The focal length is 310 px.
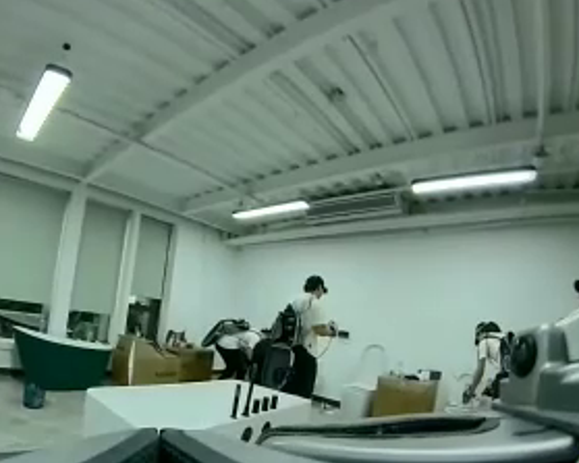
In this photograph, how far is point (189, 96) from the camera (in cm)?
239.5

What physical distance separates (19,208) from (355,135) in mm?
3889

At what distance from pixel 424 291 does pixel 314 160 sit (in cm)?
214.2

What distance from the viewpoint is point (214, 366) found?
4416 millimetres

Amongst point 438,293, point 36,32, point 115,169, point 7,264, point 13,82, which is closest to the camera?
point 36,32

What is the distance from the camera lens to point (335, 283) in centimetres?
470.9

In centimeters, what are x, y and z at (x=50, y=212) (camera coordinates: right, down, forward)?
(-299.5, -35.4, 327.0)

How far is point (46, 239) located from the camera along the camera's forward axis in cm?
318.0

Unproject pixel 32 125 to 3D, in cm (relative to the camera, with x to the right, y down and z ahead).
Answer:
(-198.2, -98.8, 195.9)

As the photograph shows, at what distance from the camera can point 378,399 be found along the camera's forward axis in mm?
3350

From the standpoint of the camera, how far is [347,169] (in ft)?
11.424

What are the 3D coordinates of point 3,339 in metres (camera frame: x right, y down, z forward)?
(-3.115, 1.180, 2.358)

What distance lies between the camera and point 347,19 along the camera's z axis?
1.707m

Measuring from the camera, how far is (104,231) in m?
3.886

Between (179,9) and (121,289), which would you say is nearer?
(179,9)

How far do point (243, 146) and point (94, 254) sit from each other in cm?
248.5

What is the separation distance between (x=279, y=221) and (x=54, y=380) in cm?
392.2

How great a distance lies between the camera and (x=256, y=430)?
1637 millimetres

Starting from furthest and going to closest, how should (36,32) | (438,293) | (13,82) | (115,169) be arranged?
(438,293) → (115,169) → (13,82) → (36,32)

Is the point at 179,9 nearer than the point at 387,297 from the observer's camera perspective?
Yes

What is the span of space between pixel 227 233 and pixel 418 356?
3454mm

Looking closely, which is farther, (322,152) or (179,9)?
(322,152)

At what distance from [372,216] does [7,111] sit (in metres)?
4.425
